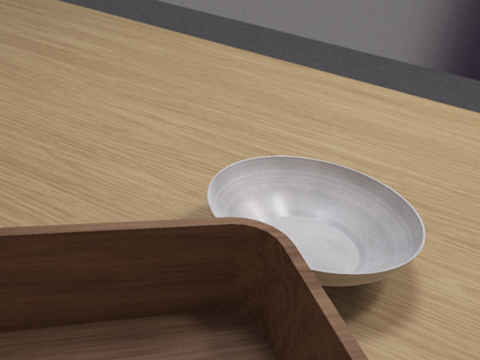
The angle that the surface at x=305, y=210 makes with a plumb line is 59°.
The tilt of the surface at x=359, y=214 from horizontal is 38°.
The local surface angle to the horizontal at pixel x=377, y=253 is 34°.
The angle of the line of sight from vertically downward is 62°.
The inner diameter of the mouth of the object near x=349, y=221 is 18 centimeters.
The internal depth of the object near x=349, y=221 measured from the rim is 4 centimeters.
